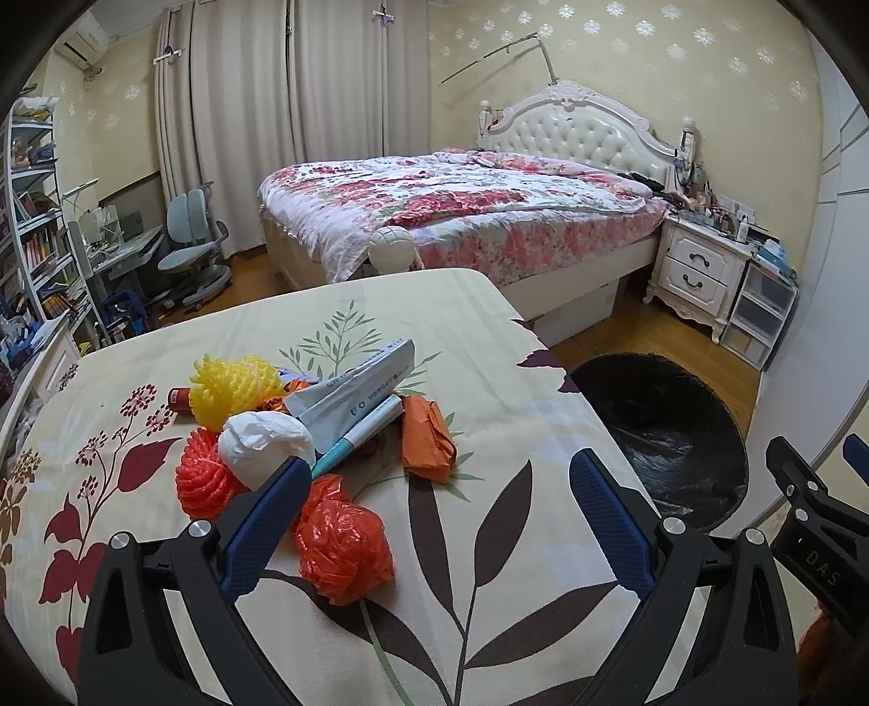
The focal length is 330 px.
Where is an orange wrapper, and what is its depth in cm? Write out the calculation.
Position in the image: (426, 437)
Edges: (428, 400), (429, 479)
Apparent span = sqrt((429 - 428)**2 + (479 - 400)**2) = 79 px
Actual span ~ 5.2 cm
Distance = focal length * actual span / apparent span = 330 * 5.2 / 79 = 21.7 cm
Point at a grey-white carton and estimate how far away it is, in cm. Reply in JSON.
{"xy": [358, 391], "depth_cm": 20.5}
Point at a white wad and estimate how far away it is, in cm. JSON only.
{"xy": [263, 443], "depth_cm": 15.2}
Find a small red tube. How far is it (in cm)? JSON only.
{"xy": [178, 399], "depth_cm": 23.3}
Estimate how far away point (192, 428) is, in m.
0.233
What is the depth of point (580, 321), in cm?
139.2
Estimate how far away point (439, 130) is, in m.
2.797
